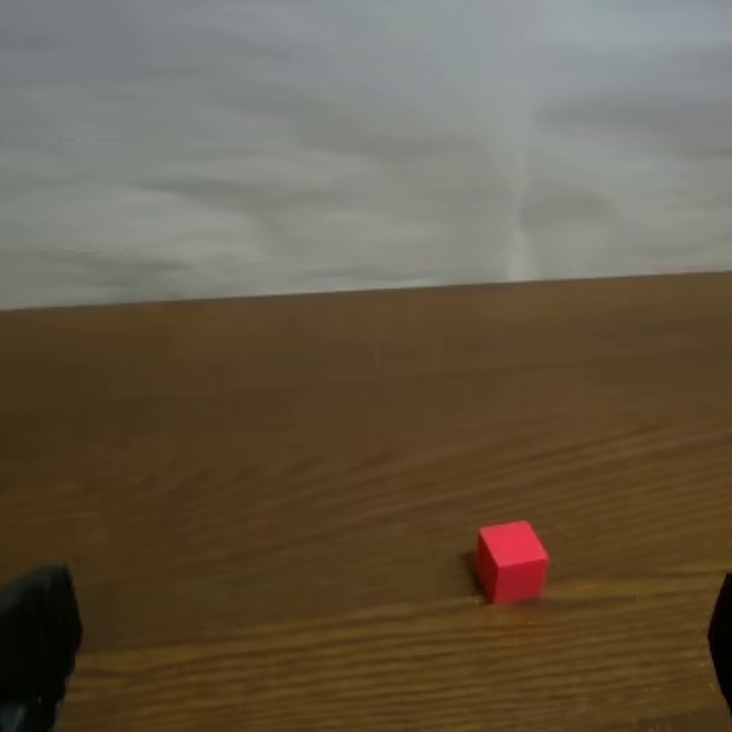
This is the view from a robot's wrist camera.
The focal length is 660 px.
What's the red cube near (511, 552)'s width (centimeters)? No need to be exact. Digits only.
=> 3
